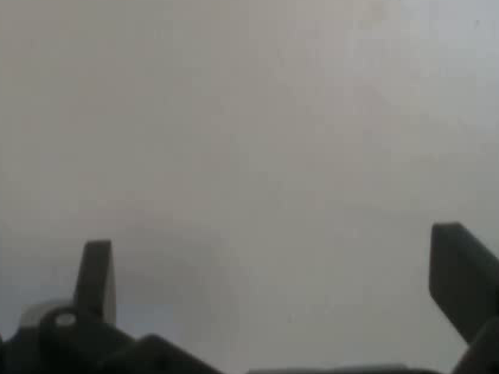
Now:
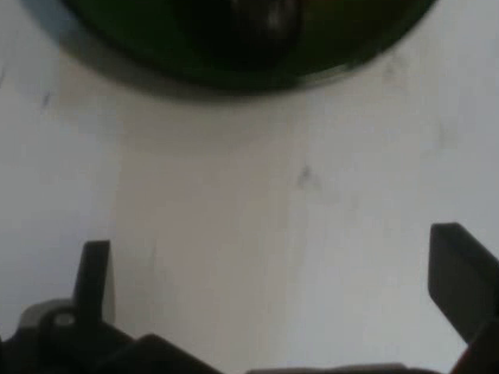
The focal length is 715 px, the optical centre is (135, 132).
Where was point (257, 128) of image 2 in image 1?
out of view
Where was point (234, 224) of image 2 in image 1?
out of view
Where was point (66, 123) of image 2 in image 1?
out of view
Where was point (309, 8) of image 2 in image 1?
out of view
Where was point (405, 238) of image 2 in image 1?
out of view
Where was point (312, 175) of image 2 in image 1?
out of view
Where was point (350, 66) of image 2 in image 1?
out of view
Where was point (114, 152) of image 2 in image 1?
out of view
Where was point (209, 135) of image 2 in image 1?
out of view
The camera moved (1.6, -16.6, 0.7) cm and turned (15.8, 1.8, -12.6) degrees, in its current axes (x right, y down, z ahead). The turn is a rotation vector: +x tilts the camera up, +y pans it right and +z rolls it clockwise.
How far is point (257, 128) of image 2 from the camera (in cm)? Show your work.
In image 1: out of view, so can't triangulate
Depth ≈ 34.9 cm
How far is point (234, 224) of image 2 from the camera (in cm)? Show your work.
In image 1: out of view, so can't triangulate
Depth ≈ 33.7 cm
